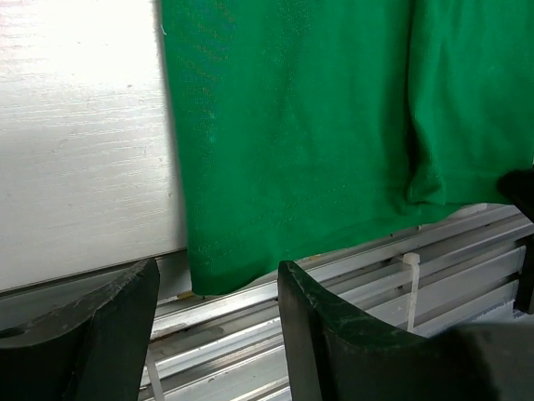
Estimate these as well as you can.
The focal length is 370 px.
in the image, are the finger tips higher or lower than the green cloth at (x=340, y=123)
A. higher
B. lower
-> B
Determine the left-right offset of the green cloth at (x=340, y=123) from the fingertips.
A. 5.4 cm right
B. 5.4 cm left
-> A
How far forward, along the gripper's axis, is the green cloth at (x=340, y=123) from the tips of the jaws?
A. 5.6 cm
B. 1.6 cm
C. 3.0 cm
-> A
